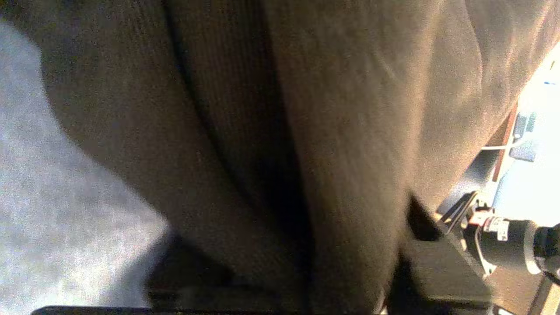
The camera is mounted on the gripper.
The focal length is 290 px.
pixel column 31, row 189 camera depth ... 66 mm
pixel column 119, row 300 camera depth ... 91 mm
pixel column 108, row 281 camera depth ... 86 mm
pixel column 11, row 188 camera depth ... 63 mm
pixel column 52, row 297 camera depth ... 76 mm
pixel column 62, row 241 camera depth ... 74 mm
viewer distance to pixel column 104, row 243 ... 81 mm
